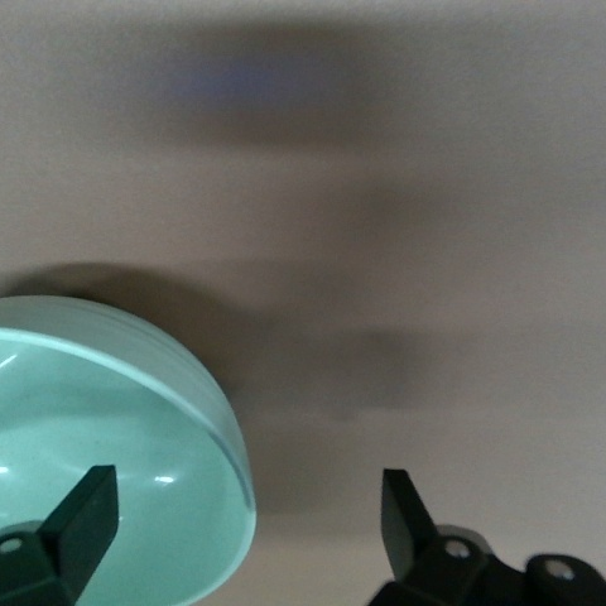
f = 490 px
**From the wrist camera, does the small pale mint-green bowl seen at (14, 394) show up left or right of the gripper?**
Left.

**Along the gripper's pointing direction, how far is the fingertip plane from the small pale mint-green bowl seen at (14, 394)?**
About 1.0 inches.

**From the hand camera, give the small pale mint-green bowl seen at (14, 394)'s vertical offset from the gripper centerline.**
Up: 0.9 inches.

